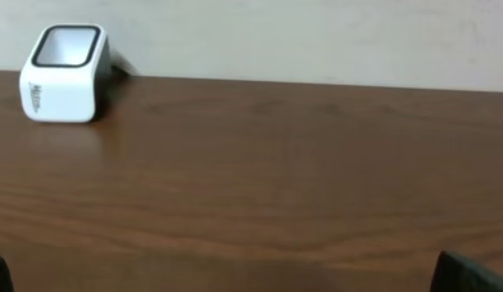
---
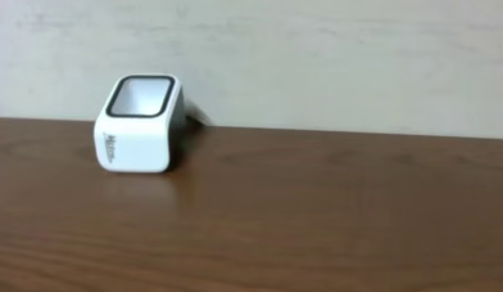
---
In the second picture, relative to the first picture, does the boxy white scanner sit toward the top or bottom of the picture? Bottom.
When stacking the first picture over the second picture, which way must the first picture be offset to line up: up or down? Down.
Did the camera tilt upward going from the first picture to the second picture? Yes.
